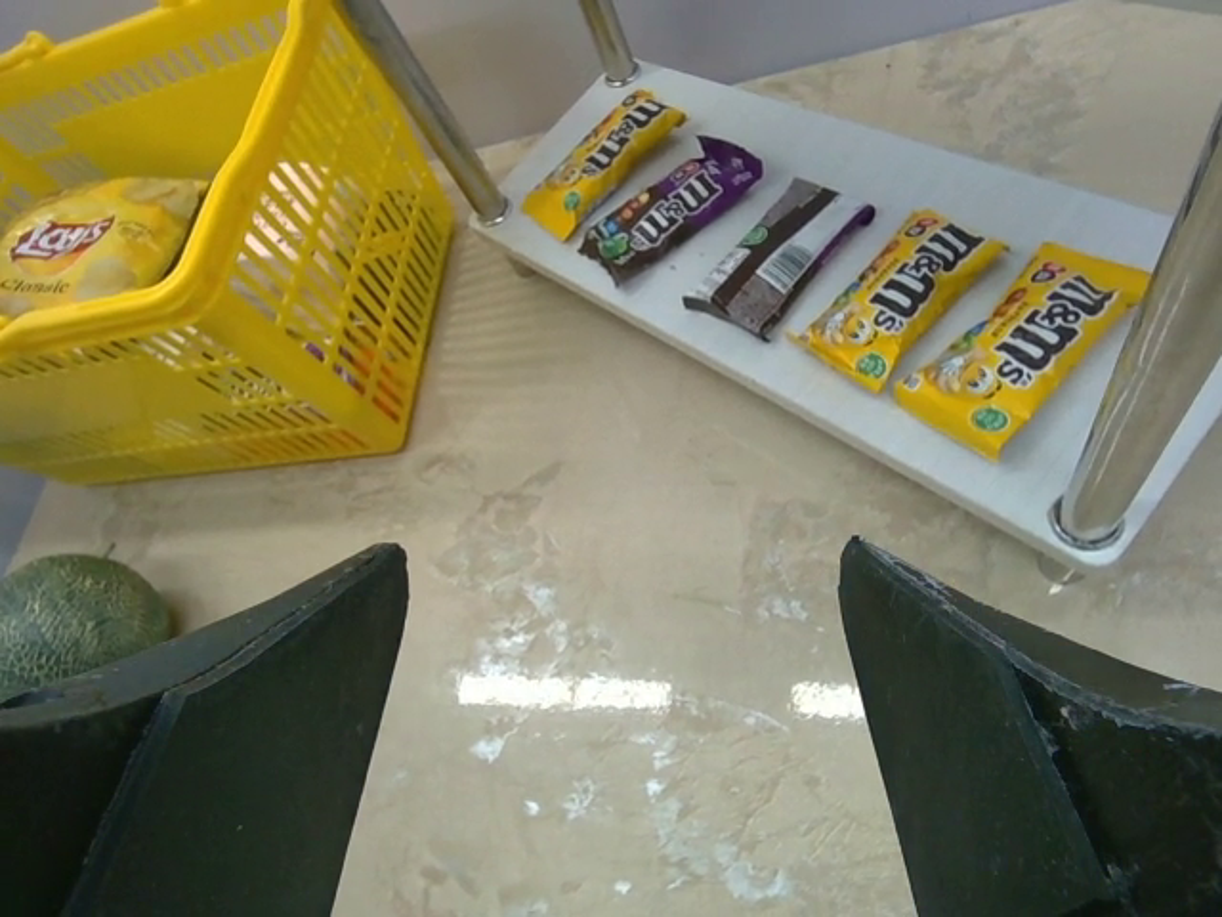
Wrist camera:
If you were moving the green melon-like ball instead, would you move it left or right, as the camera sees it, to put it dead centre?
Right
If this shot were displayed unmirrored, unlike a selfie preview, is the yellow packet at (986, 386) on the right or left of the purple packet at (659, 218)?
Right
Which half of the frame is the worse place to drop a tool that must not touch the part of the yellow basket at (273, 352), right or left?
Left
Trimming the picture strip by strip from its bottom, does the yellow packet at (986, 386) survive longer than the purple packet at (659, 218)?
No
If we cropped this photo down to only its left half, would the yellow packet at (986, 386) still be in it?
No
If you sort the green melon-like ball and the purple packet at (659, 218) by negative x ascending, which is at index 0, the purple packet at (659, 218) or the green melon-like ball?
The purple packet
